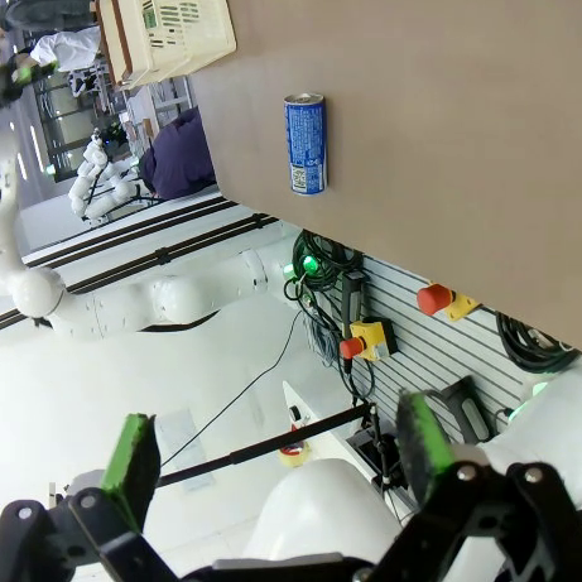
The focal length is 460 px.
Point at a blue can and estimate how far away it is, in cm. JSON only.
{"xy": [306, 125], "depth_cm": 56.2}
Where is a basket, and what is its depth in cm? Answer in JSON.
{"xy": [179, 14], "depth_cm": 69.1}
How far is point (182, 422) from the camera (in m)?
1.774
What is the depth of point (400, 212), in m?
0.508
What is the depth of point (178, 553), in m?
1.647
